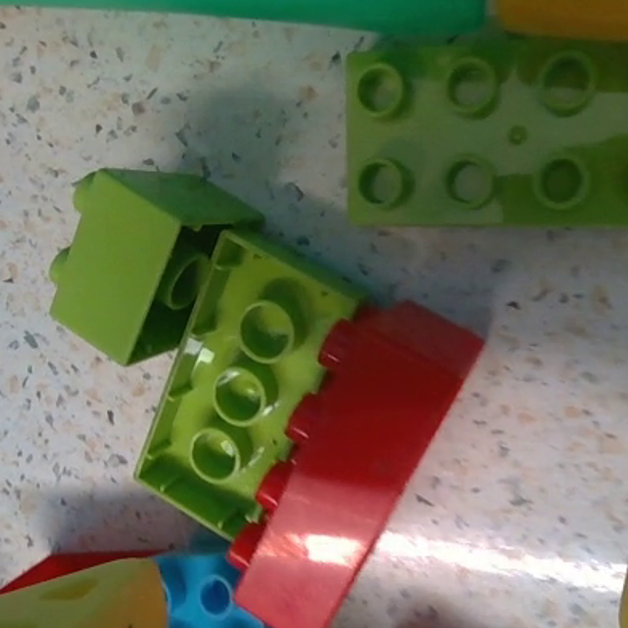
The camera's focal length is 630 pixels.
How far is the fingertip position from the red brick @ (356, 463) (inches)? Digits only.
0.9
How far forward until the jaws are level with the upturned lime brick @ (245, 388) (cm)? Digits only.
5.1
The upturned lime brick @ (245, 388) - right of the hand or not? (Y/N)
N
